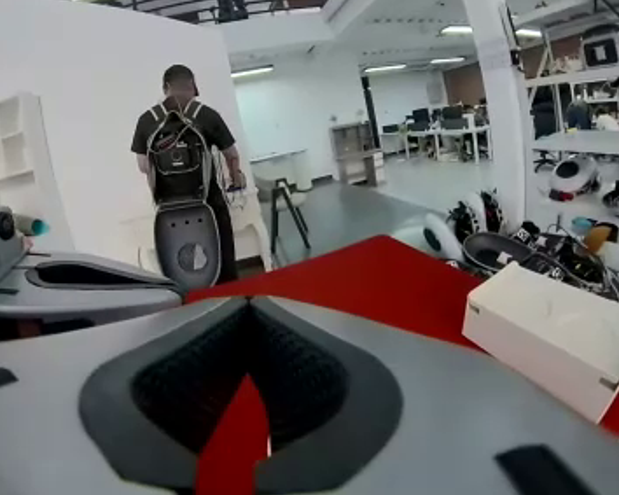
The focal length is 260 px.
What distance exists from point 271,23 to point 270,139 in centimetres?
198.5

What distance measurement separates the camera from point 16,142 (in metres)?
1.146

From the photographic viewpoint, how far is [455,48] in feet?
16.065

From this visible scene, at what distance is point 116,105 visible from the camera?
60.18 inches

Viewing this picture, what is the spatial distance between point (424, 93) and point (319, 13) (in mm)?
3918

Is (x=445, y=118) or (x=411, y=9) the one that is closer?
(x=411, y=9)

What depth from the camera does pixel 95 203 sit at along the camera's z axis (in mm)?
1753

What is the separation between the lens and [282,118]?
428.1 centimetres

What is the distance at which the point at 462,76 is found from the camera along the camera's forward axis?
208.43 inches

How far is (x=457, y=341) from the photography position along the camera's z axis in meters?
0.426

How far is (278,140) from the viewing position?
4404 mm

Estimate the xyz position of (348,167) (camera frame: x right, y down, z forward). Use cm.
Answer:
(78.2, -149.1, 490.7)

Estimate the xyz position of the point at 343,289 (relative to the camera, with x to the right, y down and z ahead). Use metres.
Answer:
(0.077, 0.096, 0.626)

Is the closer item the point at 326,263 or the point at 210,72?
the point at 326,263

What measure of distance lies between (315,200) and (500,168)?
2.657 meters

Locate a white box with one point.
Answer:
(556, 336)

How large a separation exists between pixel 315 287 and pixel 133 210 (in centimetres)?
195.5
